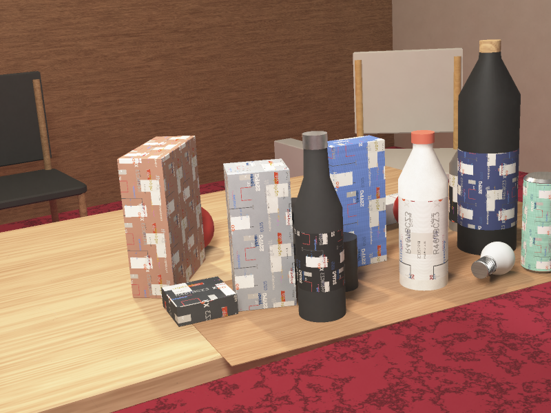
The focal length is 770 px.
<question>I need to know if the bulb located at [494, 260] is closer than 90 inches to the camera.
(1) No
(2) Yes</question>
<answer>(2) Yes</answer>
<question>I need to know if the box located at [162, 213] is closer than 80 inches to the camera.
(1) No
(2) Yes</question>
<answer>(2) Yes</answer>
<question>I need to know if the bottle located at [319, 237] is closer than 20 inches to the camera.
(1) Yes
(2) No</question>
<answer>(2) No</answer>
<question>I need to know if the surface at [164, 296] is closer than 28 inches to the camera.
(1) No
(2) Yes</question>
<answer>(1) No</answer>
